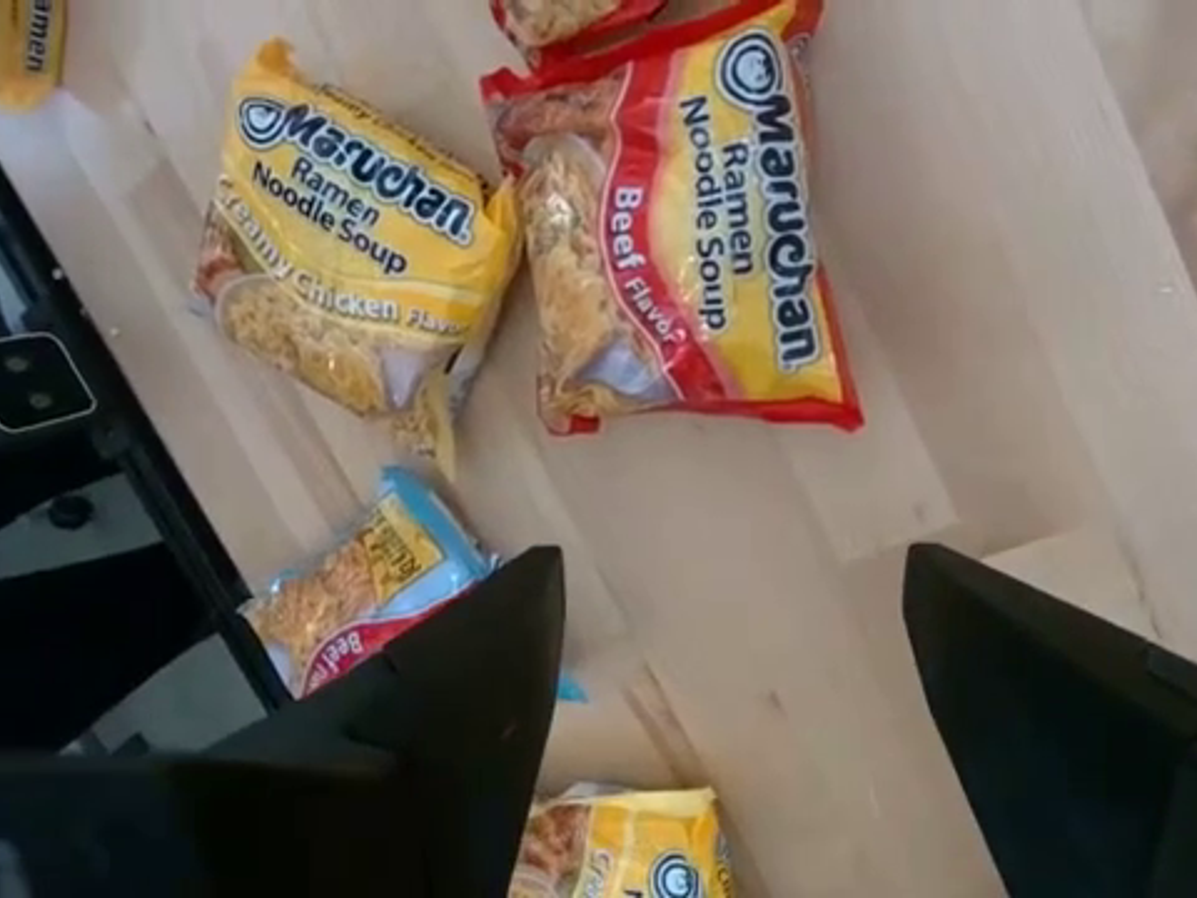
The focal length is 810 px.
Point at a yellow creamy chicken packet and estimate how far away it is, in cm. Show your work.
Location: (357, 238)
Opposite edges: (220, 167), (490, 338)
Span in the image = √((490 − 220)² + (338 − 167)²) = 320 px
Physical span ≈ 11.6 cm
Depth = focal length × physical span ÷ span in the image = 810 × 11.6 ÷ 320 = 29.4 cm
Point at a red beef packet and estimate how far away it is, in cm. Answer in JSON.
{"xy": [694, 225], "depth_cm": 24.1}
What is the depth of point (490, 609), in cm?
8.2
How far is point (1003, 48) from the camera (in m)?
0.245
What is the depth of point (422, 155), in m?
0.284
